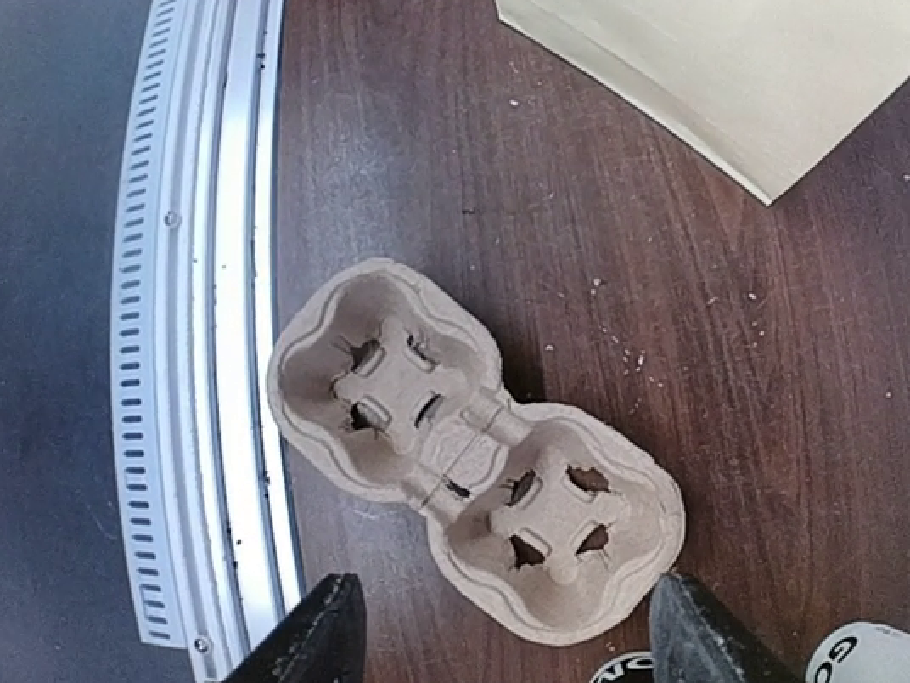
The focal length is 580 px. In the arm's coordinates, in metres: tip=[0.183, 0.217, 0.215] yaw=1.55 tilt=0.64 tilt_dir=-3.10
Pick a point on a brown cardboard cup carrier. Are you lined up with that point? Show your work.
Brown cardboard cup carrier: pixel (554, 520)
Where the gripper would land if lowered vertically: (523, 493)
Error right in the image ≈ 0.016 m
Error up in the image ≈ -0.016 m
Image right, in the arm's axes = (cos(yaw), sin(yaw)) = (cos(1.55), sin(1.55)) = (0.021, 1.000)
Image up, in the arm's axes = (-sin(yaw), cos(yaw)) = (-1.000, 0.021)
Move = error right × image right + error up × image up = 0.016 × (0.021, 1.000) + (-0.016) × (-1.000, 0.021) = (0.016, 0.016) m
Target = tip + move = (0.183, 0.217) + (0.016, 0.016) = (0.199, 0.233) m
Length of the move = √(0.016² + 0.016²) = 0.023 m
Lined up (within 0.02 m)? 0.023 ≥ 0.02, so no
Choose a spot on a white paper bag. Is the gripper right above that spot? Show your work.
White paper bag: pixel (758, 22)
Where the gripper would land if lowered vertically: (523, 493)
Error right in the image ≈ 0.098 m
Error up in the image ≈ 0.178 m
Image right, in the arm's axes = (cos(yaw), sin(yaw)) = (cos(1.55), sin(1.55)) = (0.021, 1.000)
Image up, in the arm's axes = (-sin(yaw), cos(yaw)) = (-1.000, 0.021)
Move = error right × image right + error up × image up = 0.098 × (0.021, 1.000) + 0.178 × (-1.000, 0.021) = (-0.176, 0.102) m
Target = tip + move = (0.183, 0.217) + (-0.176, 0.102) = (0.007, 0.319) m
Length of the move = √((-0.176)² + 0.102²) = 0.203 m
Lined up (within 0.02 m)? 0.203 ≥ 0.02, so no
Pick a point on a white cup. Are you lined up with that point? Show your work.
White cup: pixel (871, 668)
Where the gripper would land if lowered vertically: (523, 493)
Error right in the image ≈ 0.175 m
Error up in the image ≈ -0.102 m
Image right, in the arm's axes = (cos(yaw), sin(yaw)) = (cos(1.55), sin(1.55)) = (0.021, 1.000)
Image up, in the arm's axes = (-sin(yaw), cos(yaw)) = (-1.000, 0.021)
Move = error right × image right + error up × image up = 0.175 × (0.021, 1.000) + (-0.102) × (-1.000, 0.021) = (0.106, 0.173) m
Target = tip + move = (0.183, 0.217) + (0.106, 0.173) = (0.289, 0.390) m
Length of the move = √(0.106² + 0.173²) = 0.203 m
Lined up (within 0.02 m)? 0.203 ≥ 0.02, so no
